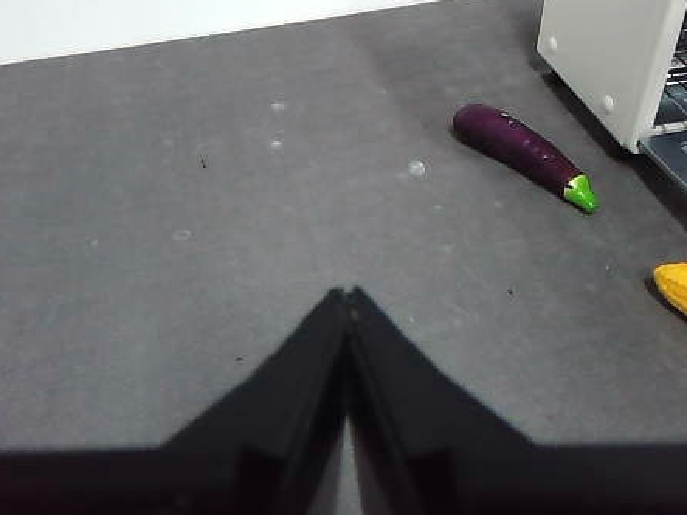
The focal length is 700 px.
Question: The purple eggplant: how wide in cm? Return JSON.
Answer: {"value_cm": 3.7}

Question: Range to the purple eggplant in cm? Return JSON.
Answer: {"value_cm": 67.9}

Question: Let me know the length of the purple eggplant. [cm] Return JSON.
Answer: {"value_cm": 14.8}

